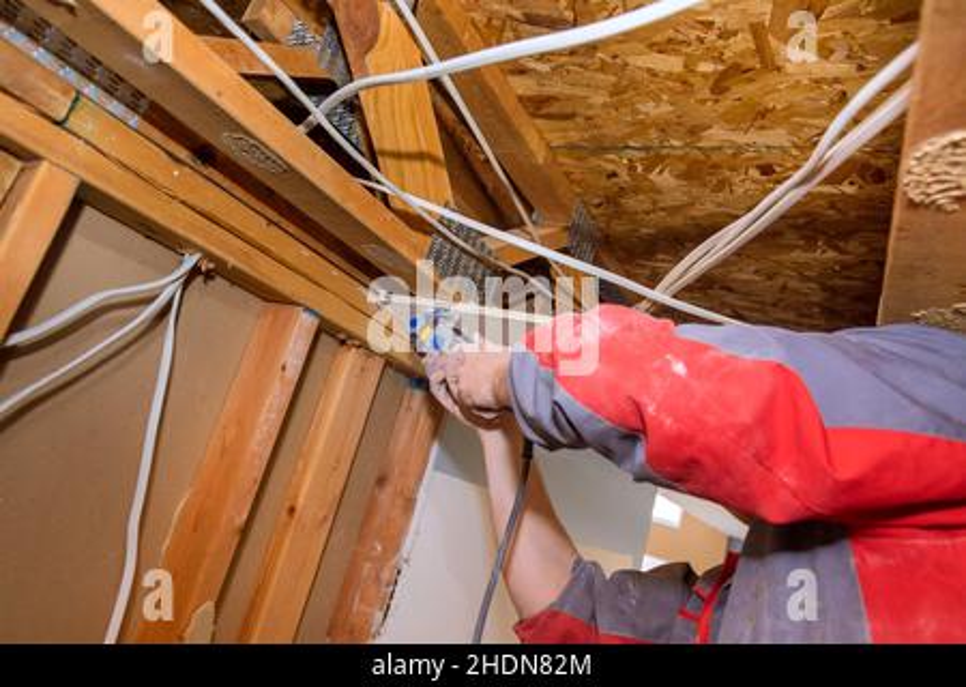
* **the wood framing near (230,469) z-depth (feet):** 4
